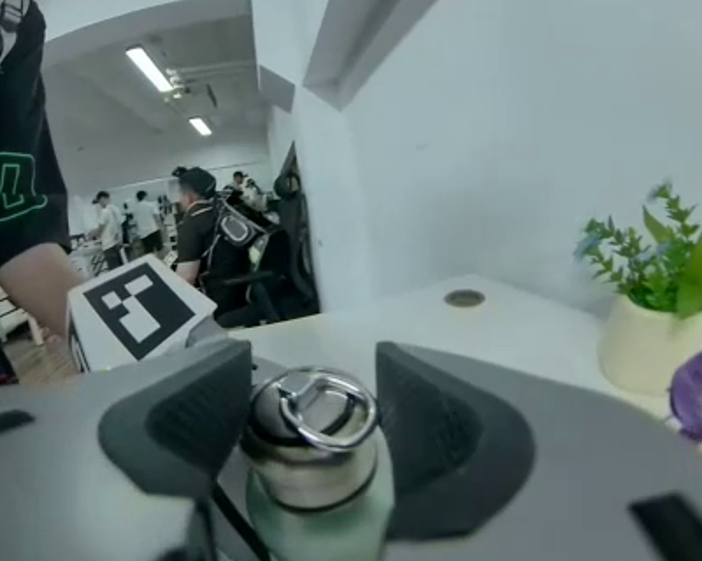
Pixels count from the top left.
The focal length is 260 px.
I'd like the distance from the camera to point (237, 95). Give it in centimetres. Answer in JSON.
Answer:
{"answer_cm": 294.3}
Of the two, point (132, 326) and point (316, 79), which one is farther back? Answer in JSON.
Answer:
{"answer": "point (316, 79)"}
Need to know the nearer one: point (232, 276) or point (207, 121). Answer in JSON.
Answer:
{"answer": "point (232, 276)"}
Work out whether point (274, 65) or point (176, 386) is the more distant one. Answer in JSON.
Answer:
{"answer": "point (274, 65)"}
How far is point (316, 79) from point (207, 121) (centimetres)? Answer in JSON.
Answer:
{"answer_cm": 315.5}
